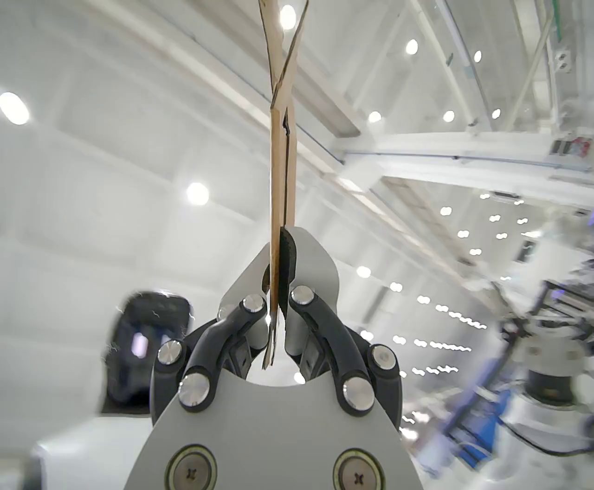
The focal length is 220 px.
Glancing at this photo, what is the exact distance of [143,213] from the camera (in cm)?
257.2

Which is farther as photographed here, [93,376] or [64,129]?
[93,376]

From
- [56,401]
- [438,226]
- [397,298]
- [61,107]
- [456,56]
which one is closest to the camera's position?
[61,107]

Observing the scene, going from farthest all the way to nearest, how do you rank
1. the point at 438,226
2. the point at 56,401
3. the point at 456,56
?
the point at 438,226, the point at 456,56, the point at 56,401

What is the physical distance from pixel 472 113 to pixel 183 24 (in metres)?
4.718

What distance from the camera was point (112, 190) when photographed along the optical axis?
7.879 ft

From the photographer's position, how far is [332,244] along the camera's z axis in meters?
3.770

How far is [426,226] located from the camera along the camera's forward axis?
4.564 m

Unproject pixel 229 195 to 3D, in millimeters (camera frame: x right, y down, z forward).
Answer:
(-650, -625, 2917)

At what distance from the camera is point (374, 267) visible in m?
4.422

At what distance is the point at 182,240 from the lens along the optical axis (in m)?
2.809

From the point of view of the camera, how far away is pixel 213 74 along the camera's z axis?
2.214m

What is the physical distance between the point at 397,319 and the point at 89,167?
6135 millimetres

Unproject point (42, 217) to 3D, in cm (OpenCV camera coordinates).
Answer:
(-237.1, -27.8, 220.3)

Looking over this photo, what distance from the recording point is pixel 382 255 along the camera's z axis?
443.7cm

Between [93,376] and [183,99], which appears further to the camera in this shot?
[93,376]

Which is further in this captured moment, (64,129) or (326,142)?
(326,142)

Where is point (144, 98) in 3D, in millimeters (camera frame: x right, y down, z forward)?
(-1409, -1555, 2305)

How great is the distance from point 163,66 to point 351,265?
3901 mm

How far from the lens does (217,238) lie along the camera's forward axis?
2983 mm

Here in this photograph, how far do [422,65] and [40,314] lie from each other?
6012 mm

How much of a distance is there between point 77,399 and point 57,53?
3.875 meters

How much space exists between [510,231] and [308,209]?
4.616 metres
